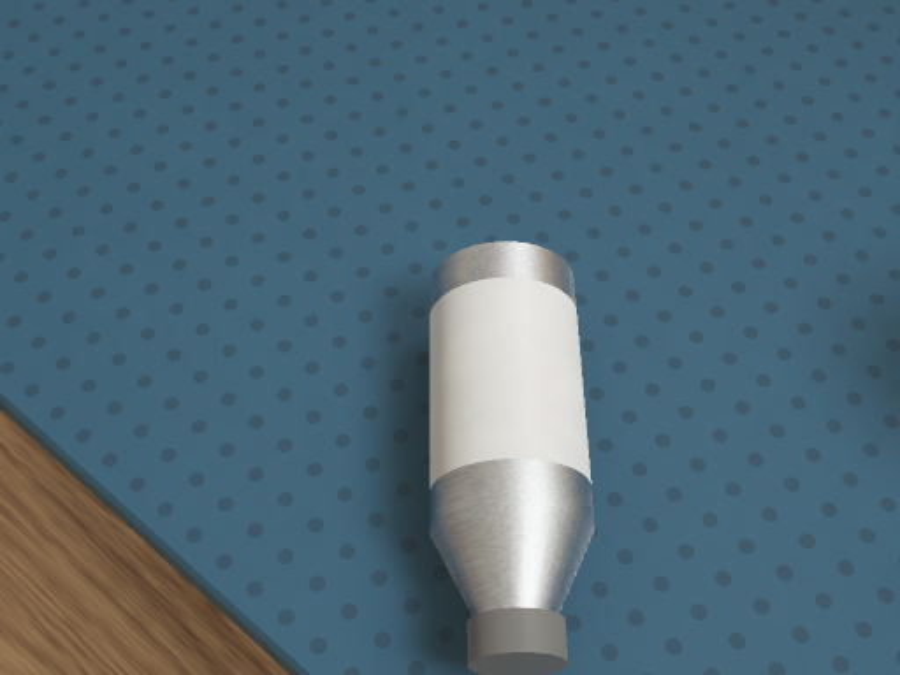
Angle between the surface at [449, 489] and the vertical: 39°
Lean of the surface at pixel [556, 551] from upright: 45°
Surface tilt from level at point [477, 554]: 44°
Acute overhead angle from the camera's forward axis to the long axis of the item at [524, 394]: 1°
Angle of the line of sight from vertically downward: 31°
